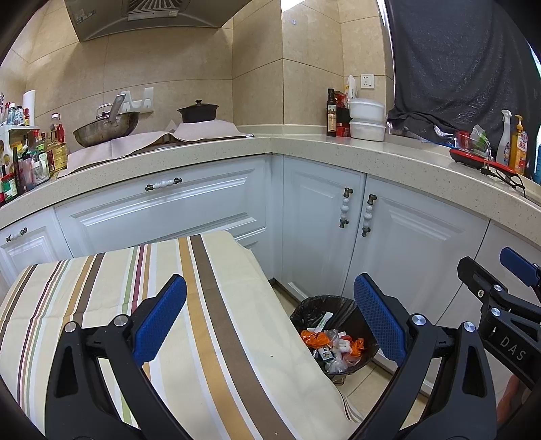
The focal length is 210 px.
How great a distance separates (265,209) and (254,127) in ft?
1.512

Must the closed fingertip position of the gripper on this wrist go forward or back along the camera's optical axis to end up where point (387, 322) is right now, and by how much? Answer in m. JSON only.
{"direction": "back", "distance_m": 0.059}

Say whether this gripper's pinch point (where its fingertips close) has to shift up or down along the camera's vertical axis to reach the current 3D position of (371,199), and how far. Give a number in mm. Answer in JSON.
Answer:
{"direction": "up", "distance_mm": 82}

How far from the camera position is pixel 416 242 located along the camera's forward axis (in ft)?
1.367

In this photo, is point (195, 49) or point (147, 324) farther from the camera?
point (195, 49)

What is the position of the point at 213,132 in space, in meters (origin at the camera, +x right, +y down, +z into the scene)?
(-0.225, -0.336, 0.739)

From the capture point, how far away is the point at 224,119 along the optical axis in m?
1.169

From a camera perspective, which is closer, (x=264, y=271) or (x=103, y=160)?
(x=103, y=160)

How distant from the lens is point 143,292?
0.326 metres

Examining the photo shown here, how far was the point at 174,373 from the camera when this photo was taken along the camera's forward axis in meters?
0.194

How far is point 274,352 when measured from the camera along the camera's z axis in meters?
0.238

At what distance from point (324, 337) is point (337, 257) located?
0.266m

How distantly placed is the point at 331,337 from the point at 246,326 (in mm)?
369

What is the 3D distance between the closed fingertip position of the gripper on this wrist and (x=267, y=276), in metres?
0.943

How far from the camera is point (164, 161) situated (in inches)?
21.35

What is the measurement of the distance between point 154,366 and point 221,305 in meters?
0.152

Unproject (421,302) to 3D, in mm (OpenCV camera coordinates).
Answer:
(405, 224, 422)

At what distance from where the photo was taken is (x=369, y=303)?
0.298 ft

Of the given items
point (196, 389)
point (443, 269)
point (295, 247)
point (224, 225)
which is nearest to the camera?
point (196, 389)

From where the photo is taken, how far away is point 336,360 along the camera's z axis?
0.465 m

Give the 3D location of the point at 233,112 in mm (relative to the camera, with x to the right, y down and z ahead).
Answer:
(-232, -657, 1161)

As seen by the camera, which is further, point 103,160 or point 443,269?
point 103,160

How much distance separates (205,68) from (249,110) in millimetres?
410

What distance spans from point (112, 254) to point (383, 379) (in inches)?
41.08

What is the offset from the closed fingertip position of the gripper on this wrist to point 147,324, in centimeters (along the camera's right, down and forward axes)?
(-5.2, 1.0, -6.2)

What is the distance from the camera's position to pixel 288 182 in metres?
0.763

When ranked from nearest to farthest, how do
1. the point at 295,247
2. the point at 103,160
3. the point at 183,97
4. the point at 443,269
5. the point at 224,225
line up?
the point at 443,269 → the point at 103,160 → the point at 224,225 → the point at 295,247 → the point at 183,97
